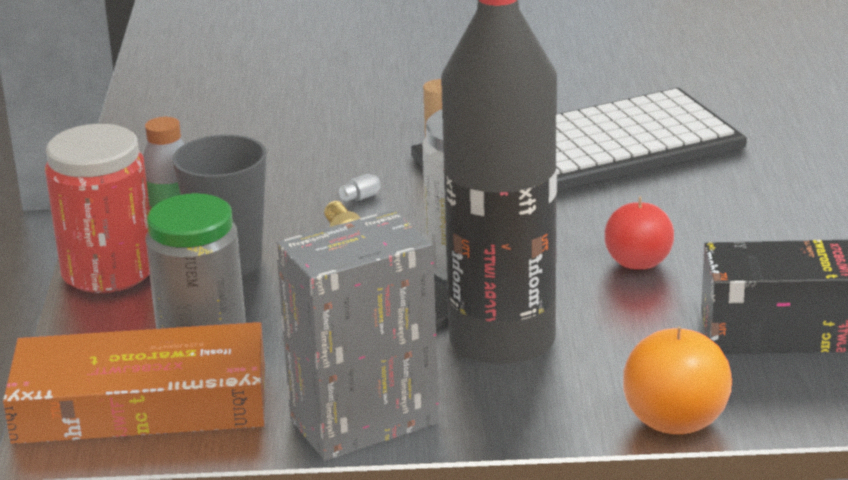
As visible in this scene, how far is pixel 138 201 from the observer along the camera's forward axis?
1540 millimetres

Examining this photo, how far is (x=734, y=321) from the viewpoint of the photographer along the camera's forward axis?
4.702 feet

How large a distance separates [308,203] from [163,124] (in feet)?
0.583

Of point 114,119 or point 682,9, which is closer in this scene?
point 114,119

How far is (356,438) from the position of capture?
4.413 feet

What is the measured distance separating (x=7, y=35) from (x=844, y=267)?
214.6 centimetres

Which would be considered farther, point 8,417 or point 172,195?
point 172,195

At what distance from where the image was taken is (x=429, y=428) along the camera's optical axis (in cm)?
137.3

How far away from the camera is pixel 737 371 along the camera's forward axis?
1.427m

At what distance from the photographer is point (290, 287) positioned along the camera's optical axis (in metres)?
1.308

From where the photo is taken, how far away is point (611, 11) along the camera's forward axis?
2084 mm

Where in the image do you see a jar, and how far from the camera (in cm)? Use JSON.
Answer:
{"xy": [194, 262], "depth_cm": 142.7}

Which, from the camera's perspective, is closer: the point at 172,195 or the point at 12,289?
the point at 172,195

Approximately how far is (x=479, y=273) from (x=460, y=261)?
0.74 inches

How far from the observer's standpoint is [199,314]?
145.1 cm

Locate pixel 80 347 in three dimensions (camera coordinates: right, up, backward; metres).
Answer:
(-0.268, -0.084, -1.413)

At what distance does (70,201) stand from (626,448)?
51.5cm

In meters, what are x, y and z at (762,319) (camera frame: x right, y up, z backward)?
(0.268, -0.063, -1.432)
